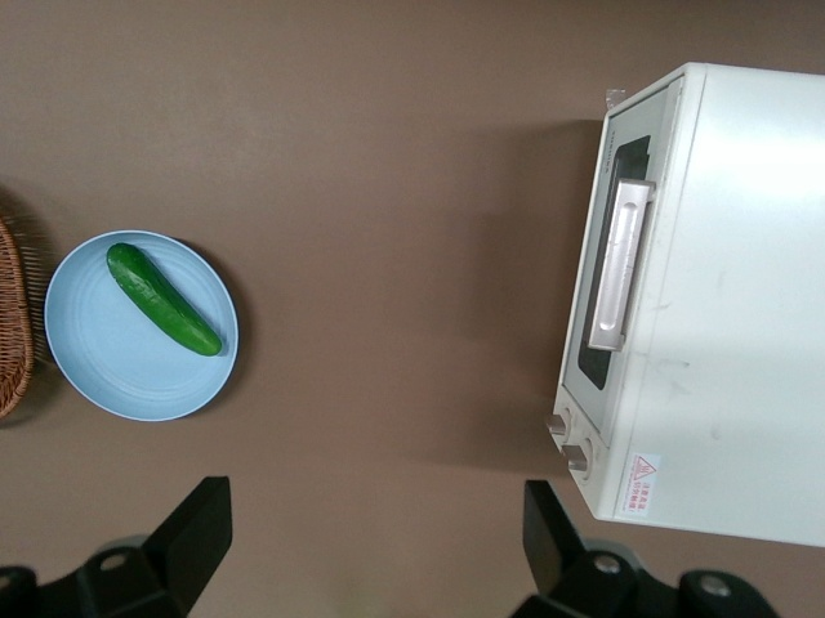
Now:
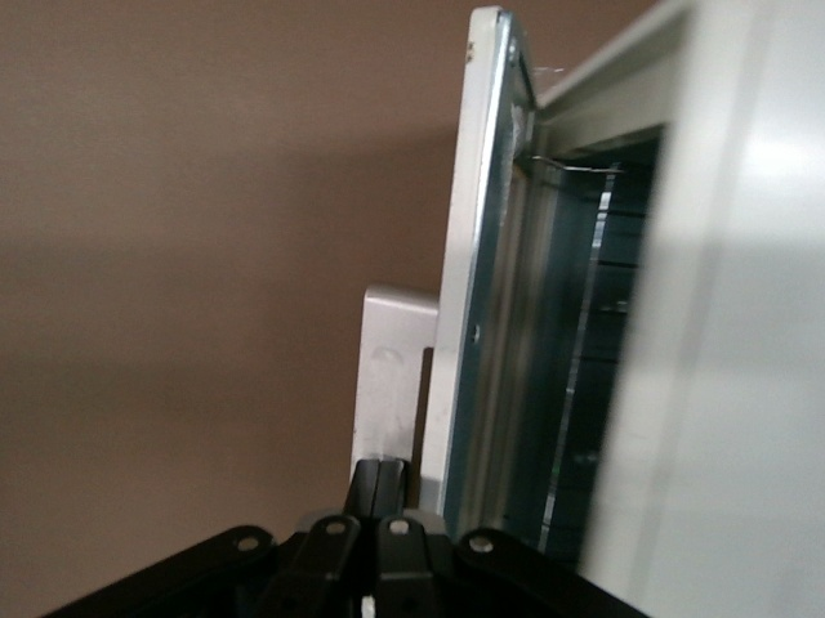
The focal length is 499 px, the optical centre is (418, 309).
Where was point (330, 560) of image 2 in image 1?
on the gripper
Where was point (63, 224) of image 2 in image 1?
[342, 172]
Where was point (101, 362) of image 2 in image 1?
[351, 252]
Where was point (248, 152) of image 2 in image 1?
[446, 135]
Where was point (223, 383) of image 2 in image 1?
[419, 266]
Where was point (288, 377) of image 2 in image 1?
[456, 264]
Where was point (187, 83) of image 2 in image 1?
[417, 97]
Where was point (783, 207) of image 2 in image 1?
[703, 136]
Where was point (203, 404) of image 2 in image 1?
[406, 279]
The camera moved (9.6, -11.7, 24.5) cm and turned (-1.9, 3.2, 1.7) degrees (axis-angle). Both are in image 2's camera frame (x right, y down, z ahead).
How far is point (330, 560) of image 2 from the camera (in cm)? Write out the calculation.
Same point in image 1: it moves with the camera, so can't triangulate
Depth ~ 9.7 cm
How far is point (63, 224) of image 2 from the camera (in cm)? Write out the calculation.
Same point in image 1: (342, 172)
Lens distortion: small
With the camera's turn undone = (342, 172) rotated by (1.9, -3.2, -1.7) degrees = (308, 155)
Shift in x = 308 - 63 = 245 px
Pixels from centre = 308 - 418 = -110 px
Depth = (focal length * move right - pixels from centre * move ahead) / shift = (499 * 9.6 - (-110) * 24.5) / 245 = (4790.4 - (-2695)) / 245 = 7485.4 / 245 = 30.6 cm
